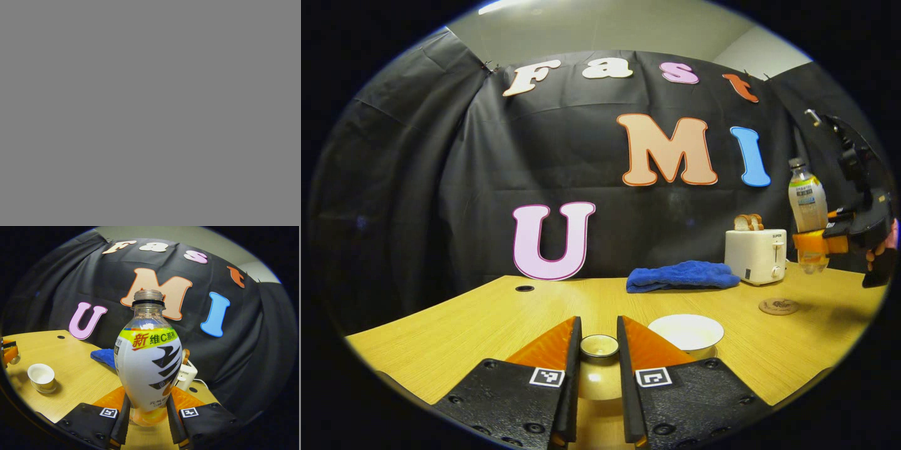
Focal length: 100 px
### In the actual world, the spot at pixel (171, 300) is how far from the spot at pixel (73, 291)? Answer in a sentence.
Going straight from the spot at pixel (171, 300) to the spot at pixel (73, 291) covers 0.791 metres.

### Distance of the spot at pixel (200, 323) from the lens? Answer in a sentence.
The camera depth at the spot at pixel (200, 323) is 0.529 metres.

### How do the spot at pixel (100, 383) and the spot at pixel (171, 300) compare, which is closer to the camera? Answer in a sentence.
Measured from the camera, the closer of the spot at pixel (100, 383) and the spot at pixel (171, 300) is the spot at pixel (100, 383).

